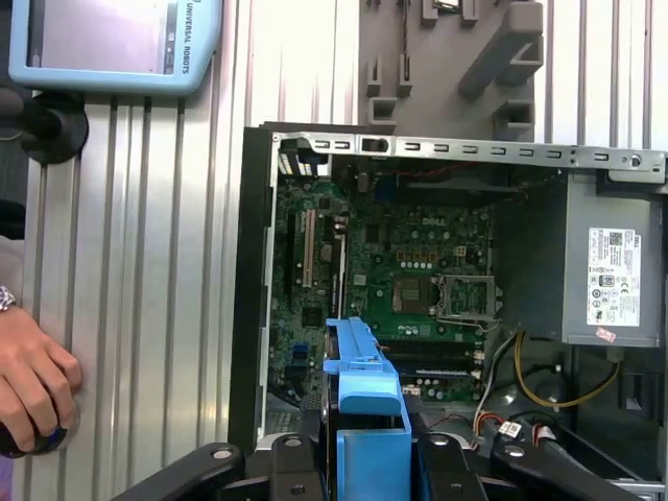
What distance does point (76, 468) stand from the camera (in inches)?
18.80

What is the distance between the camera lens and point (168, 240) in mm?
486

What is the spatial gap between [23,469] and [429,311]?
1.637ft

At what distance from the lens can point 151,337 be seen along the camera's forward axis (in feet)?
1.59

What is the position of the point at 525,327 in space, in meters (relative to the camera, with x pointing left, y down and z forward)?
(-0.182, 0.068, 0.387)

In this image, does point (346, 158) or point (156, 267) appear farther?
point (156, 267)

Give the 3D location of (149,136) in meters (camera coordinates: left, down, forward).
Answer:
(0.216, -0.142, 0.490)

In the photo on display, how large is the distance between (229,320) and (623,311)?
0.39 m

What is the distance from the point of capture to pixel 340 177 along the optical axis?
45.1 cm

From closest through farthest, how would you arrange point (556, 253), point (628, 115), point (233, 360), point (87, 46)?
1. point (233, 360)
2. point (556, 253)
3. point (87, 46)
4. point (628, 115)

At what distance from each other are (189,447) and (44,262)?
0.28 metres

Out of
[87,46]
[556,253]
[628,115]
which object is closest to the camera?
[556,253]

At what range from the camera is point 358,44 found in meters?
0.49

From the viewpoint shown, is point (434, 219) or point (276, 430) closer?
point (276, 430)

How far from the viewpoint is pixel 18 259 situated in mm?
622

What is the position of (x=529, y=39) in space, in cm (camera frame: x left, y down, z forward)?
(-17.4, -18.9, 35.9)

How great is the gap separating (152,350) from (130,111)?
285mm

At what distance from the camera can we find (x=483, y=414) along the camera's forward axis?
0.45m

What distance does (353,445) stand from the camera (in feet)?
0.38

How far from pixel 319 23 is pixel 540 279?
0.38 m

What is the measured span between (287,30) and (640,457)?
566 mm

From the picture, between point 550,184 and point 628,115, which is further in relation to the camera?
point 628,115

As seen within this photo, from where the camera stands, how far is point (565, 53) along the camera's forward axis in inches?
19.54
